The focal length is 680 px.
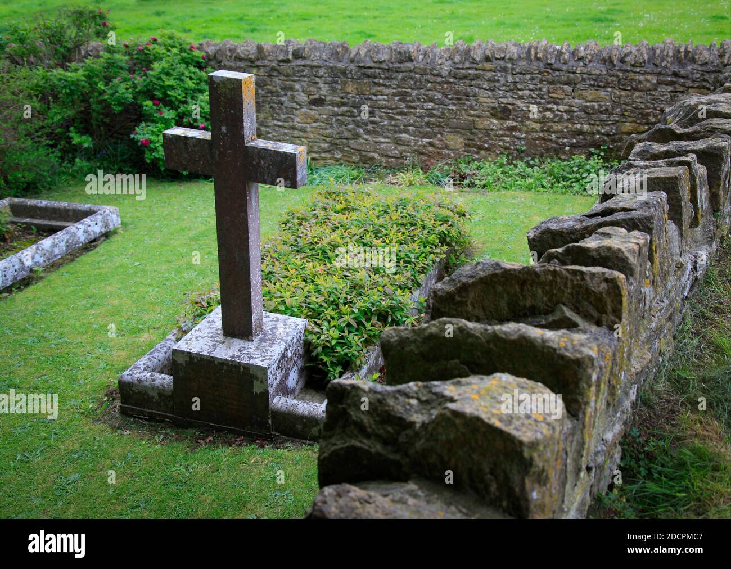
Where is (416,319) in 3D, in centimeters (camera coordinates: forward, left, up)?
(581, -43, -30)

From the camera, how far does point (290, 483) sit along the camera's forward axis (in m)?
4.29

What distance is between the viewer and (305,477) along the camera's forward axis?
14.2 ft

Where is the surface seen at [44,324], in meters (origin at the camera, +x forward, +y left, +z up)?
(6.42, 3.01, -0.38)

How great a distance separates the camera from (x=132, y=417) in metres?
5.12

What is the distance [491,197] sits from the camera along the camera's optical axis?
9961mm

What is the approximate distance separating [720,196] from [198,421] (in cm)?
410

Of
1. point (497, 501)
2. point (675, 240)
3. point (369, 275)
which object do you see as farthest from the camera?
point (369, 275)

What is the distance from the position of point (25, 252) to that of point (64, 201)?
102 inches

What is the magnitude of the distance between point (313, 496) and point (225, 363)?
3.88 ft

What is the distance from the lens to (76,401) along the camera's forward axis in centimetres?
527

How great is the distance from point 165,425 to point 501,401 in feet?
11.6

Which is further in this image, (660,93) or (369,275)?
(660,93)

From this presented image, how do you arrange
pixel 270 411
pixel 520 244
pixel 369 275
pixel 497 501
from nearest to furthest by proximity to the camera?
1. pixel 497 501
2. pixel 270 411
3. pixel 369 275
4. pixel 520 244

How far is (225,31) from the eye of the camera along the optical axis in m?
15.3

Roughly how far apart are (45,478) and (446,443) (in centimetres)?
333

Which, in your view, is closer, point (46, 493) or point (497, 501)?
point (497, 501)

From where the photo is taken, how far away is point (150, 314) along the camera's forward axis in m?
6.66

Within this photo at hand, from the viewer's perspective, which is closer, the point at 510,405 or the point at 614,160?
the point at 510,405

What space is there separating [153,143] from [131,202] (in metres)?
1.05

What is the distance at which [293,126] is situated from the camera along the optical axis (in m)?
11.4

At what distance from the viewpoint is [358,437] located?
2.43 meters

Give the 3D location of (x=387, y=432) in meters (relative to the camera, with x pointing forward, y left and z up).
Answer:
(2.37, -0.08, -0.51)
